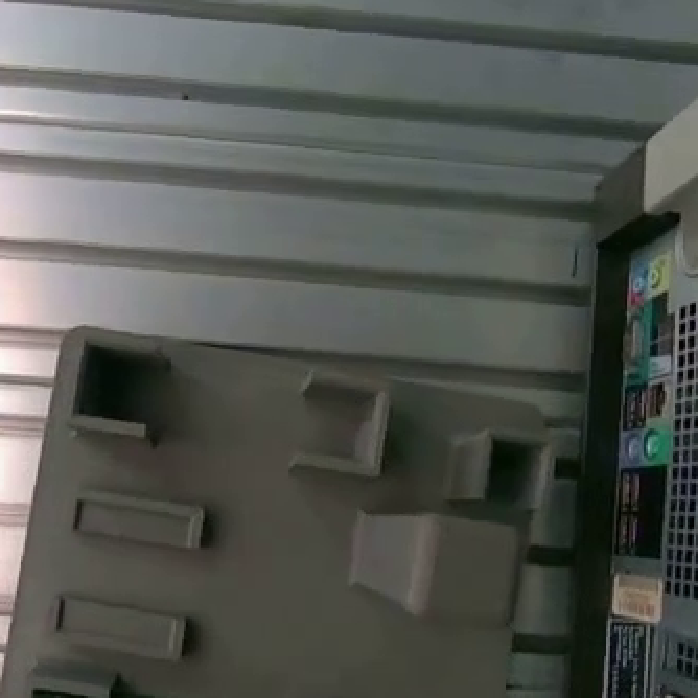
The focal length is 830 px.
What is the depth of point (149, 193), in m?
0.37
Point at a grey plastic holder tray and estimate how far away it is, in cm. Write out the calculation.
Location: (276, 544)
Edges: (23, 556), (511, 638)
Size in the image = √((511 − 23)² + (638 − 556)²) = 495 px
True size ≈ 21.7 cm
Distance from the camera = focal length × true size ÷ size in the image = 830 × 21.7 ÷ 495 = 36.4 cm
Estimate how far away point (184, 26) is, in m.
0.38
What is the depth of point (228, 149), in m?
0.38
